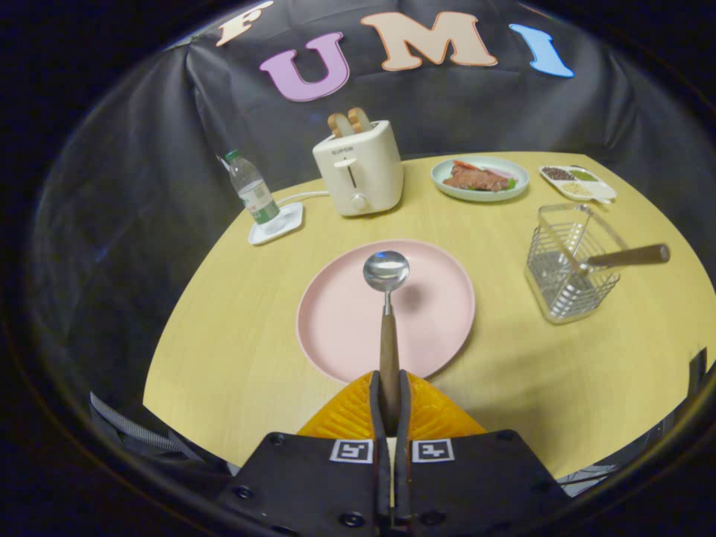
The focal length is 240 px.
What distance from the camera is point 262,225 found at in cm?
51.3

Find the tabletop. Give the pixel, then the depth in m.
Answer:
[581, 373], 0.139 m

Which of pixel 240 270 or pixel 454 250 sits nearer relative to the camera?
pixel 454 250

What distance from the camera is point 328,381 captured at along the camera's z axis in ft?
0.78

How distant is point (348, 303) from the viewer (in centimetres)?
30.6

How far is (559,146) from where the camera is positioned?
484 millimetres

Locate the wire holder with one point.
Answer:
(570, 272)

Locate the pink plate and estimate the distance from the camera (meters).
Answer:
[341, 321], 0.288 meters

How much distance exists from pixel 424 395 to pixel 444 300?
169mm

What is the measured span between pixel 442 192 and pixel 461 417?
18.20 inches

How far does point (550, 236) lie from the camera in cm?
17.3

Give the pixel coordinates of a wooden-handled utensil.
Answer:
(629, 256)

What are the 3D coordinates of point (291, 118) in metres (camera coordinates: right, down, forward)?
(-0.242, -0.569, 0.647)

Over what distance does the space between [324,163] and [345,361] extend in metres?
0.34

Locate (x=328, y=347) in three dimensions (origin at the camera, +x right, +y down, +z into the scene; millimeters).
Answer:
(-35, 102, 263)

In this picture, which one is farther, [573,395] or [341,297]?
[341,297]

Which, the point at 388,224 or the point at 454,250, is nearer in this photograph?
the point at 454,250

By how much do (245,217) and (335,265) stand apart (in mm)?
516

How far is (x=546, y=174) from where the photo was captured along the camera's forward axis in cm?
37.4

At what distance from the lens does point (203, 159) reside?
0.73 meters

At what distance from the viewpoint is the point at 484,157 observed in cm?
46.7
